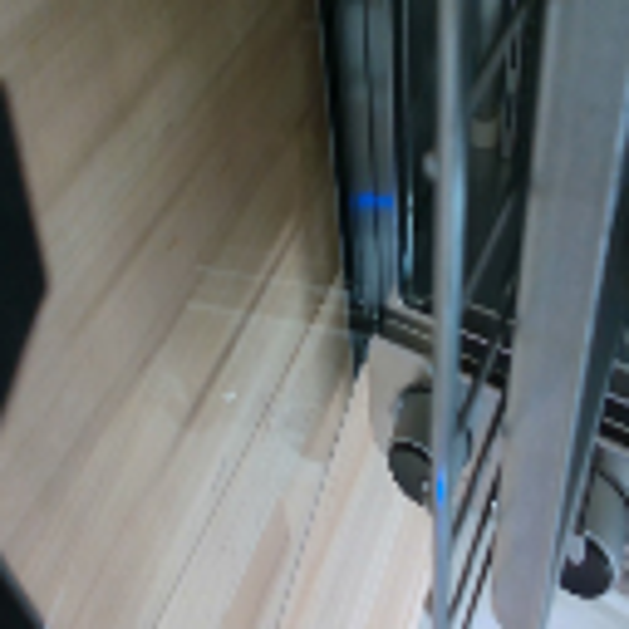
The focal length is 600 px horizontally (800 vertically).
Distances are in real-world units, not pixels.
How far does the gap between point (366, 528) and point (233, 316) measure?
23.1 cm

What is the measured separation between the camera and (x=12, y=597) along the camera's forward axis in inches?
5.83

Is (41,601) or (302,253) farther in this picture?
(302,253)

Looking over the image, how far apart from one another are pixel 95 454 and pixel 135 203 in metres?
0.051

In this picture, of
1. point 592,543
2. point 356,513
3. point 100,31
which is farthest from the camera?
point 356,513

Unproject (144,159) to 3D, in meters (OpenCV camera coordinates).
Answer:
(-0.044, -0.030, 0.159)

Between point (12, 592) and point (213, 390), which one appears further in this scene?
point (213, 390)

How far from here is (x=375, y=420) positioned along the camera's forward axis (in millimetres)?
305

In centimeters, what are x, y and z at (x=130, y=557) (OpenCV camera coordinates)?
(-5.6, 5.6, 18.6)

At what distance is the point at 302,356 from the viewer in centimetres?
26.4

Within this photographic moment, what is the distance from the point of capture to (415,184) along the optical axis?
0.792ft

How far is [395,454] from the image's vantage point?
27.3 centimetres

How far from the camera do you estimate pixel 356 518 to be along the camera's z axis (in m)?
0.381

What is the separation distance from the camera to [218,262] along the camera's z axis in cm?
19.6

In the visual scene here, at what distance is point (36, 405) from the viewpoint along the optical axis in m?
0.143

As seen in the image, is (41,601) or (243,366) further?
(243,366)

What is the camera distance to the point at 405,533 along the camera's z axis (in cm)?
51.1

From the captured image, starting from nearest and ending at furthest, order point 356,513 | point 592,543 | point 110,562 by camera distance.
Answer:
1. point 110,562
2. point 592,543
3. point 356,513

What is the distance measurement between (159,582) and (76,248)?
9.7 cm

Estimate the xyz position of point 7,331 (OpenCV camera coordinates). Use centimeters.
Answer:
(-6.7, 0.3, 13.2)

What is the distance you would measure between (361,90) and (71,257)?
0.124m

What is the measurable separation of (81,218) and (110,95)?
0.023 m

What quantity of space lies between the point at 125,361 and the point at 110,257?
0.077 ft
